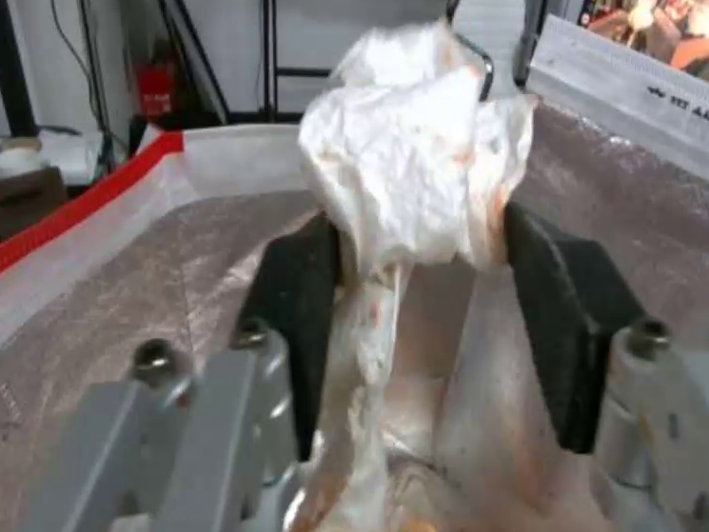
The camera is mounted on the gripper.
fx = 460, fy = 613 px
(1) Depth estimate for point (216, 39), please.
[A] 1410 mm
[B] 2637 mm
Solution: B
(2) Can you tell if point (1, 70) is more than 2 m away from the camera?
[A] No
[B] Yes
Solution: A
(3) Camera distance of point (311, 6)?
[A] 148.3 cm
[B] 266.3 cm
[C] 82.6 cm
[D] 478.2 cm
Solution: B
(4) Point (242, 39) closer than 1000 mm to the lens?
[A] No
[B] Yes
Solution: A
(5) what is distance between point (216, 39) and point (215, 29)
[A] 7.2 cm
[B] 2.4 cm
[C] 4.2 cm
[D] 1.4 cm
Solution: C
